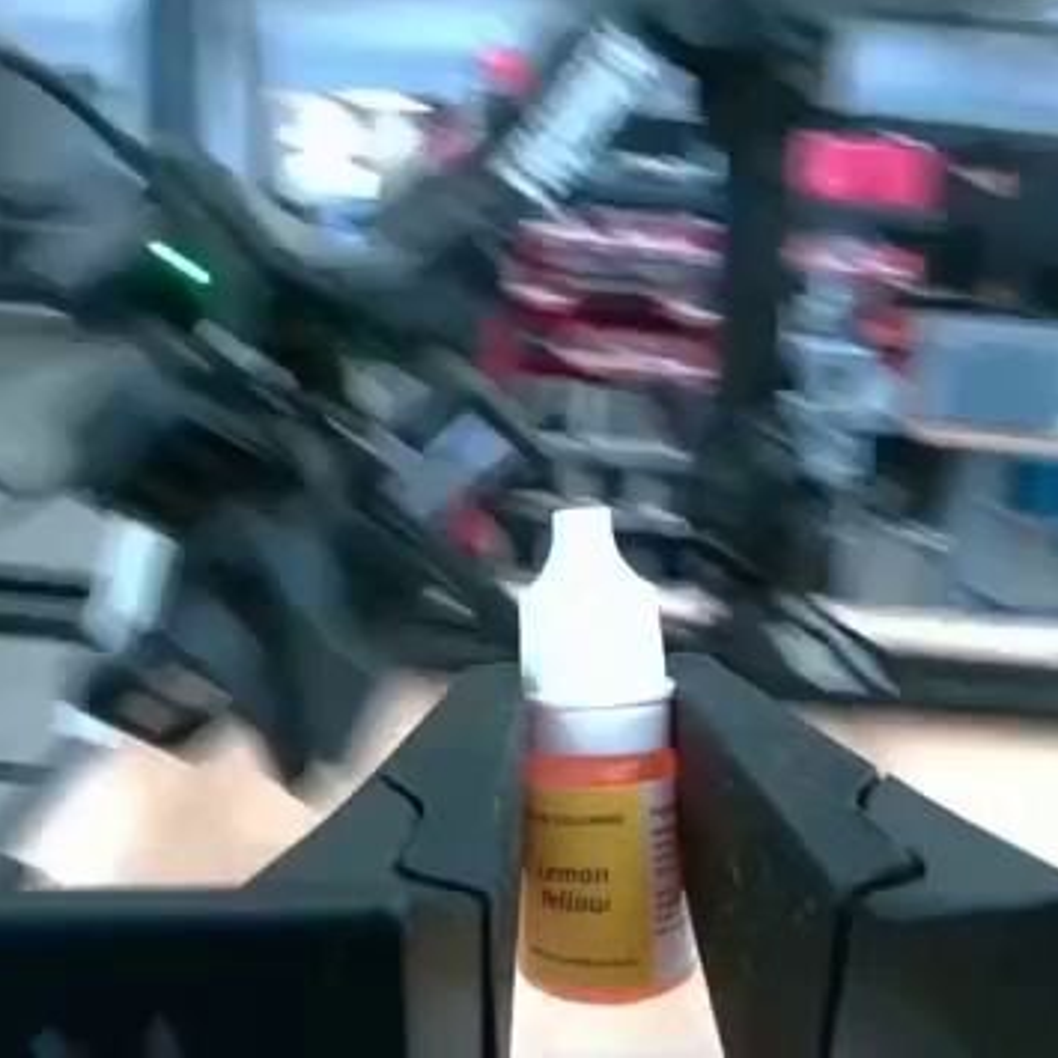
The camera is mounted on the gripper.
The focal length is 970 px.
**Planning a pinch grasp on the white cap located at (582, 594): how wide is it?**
Approximately 1.5 cm.

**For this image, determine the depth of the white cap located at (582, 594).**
Approximately 10.1 cm.

